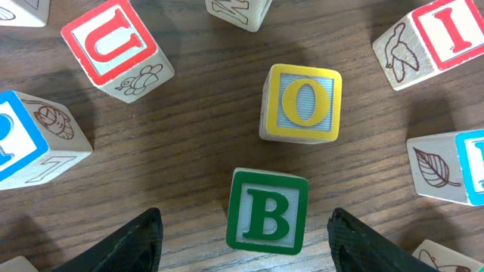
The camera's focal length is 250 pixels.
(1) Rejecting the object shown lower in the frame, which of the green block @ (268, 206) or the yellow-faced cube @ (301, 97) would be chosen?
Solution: The yellow-faced cube
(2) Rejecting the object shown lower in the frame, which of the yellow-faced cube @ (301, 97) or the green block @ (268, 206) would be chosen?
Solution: The yellow-faced cube
